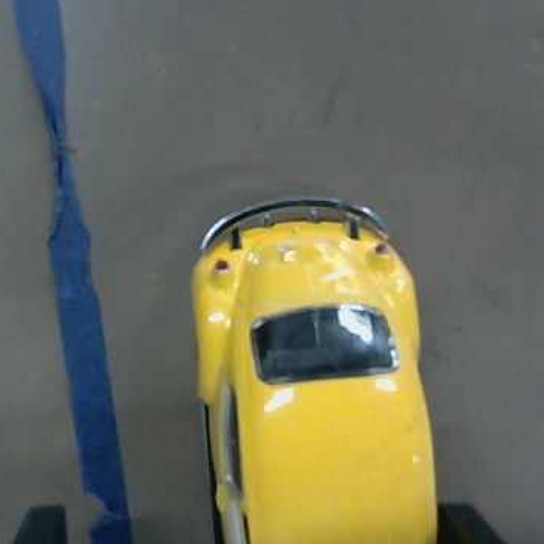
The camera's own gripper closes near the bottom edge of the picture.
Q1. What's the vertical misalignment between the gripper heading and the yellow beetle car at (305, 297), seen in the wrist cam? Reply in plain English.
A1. About 0.056m up.

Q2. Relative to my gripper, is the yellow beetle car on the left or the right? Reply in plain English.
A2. Right, I think.

